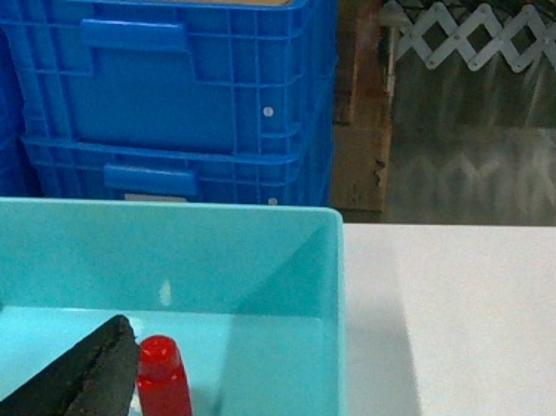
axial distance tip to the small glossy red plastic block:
7.5 in
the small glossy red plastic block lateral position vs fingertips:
left 4.3 in
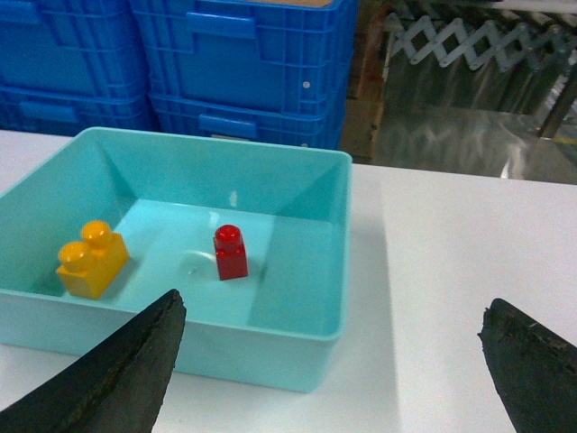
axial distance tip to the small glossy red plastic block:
8.8 in
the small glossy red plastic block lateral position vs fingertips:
left 3.0 in
